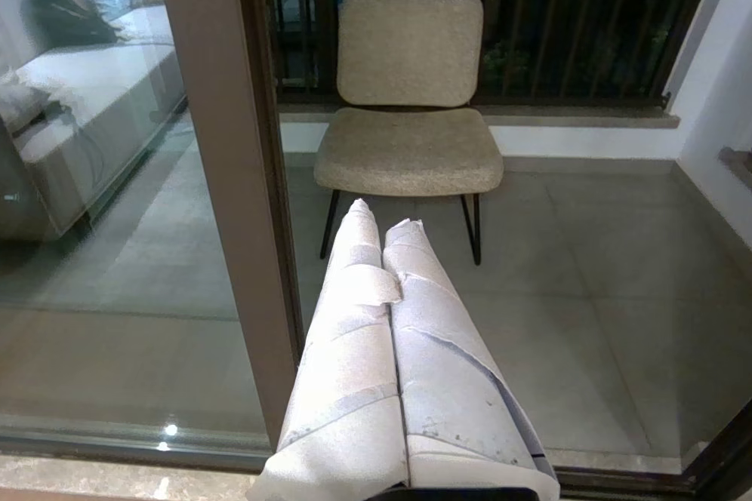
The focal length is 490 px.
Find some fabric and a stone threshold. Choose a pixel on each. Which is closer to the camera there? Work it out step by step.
Fabric: pixel (399, 154), depth ≈ 158.5 cm
Stone threshold: pixel (503, 116), depth ≈ 199.2 cm
Comparison: 158.5 < 199.2
Answer: fabric
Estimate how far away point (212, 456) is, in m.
1.138
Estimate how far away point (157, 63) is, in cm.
54.4
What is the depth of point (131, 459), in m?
1.147
